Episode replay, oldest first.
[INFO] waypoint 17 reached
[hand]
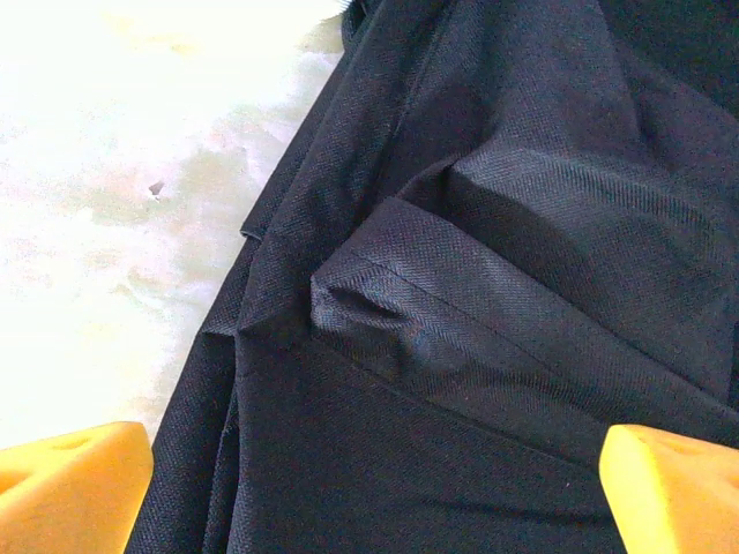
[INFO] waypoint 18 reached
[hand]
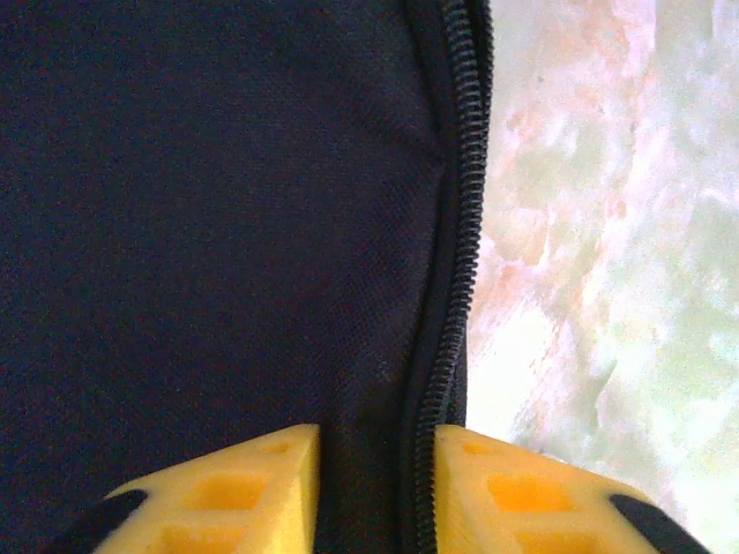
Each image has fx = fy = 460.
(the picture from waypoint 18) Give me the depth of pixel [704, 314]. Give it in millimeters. 181
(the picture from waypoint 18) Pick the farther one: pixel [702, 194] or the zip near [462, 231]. pixel [702, 194]
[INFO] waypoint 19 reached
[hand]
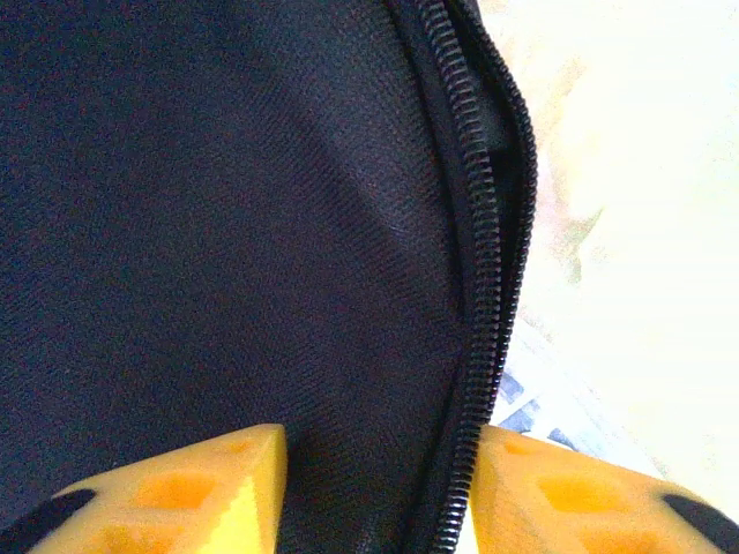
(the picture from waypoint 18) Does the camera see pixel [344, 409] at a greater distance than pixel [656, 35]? No.
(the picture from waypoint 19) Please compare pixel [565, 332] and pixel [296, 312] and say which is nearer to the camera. pixel [296, 312]
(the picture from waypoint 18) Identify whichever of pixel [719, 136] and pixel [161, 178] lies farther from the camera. pixel [719, 136]
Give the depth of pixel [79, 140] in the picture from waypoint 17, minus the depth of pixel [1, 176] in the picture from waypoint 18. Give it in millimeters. 54
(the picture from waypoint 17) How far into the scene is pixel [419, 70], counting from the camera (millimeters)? 188
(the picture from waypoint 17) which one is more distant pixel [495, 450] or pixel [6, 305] pixel [495, 450]
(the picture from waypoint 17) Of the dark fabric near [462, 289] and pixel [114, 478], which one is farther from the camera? dark fabric near [462, 289]
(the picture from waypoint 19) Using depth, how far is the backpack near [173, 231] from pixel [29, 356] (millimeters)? 61
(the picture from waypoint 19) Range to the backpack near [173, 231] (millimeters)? 129
